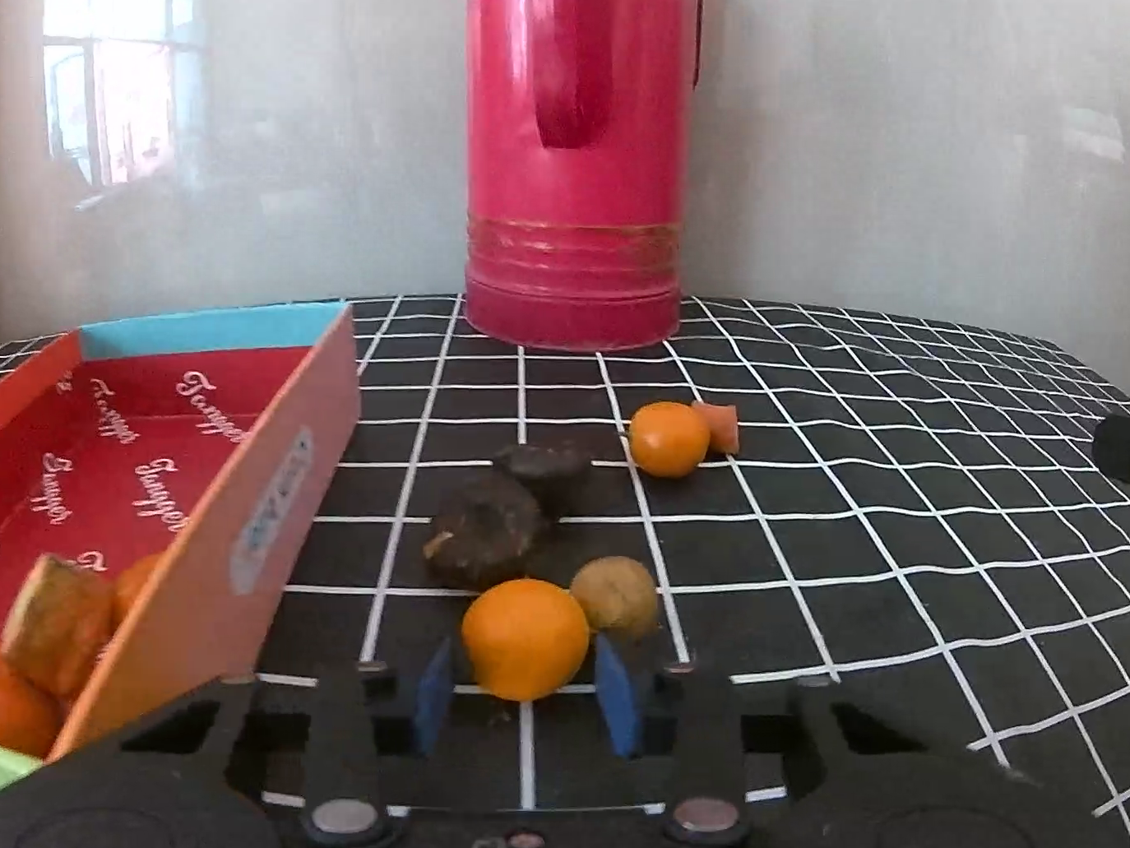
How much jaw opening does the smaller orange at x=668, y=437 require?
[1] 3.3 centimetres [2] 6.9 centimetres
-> 1
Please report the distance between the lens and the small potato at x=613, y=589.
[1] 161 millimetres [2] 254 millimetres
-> 1
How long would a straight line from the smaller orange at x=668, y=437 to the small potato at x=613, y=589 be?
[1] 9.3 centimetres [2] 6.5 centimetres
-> 1
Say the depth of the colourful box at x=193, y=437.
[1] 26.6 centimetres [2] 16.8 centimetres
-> 1
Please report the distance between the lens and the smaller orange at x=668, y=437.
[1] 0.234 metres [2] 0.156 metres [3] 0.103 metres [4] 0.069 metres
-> 1
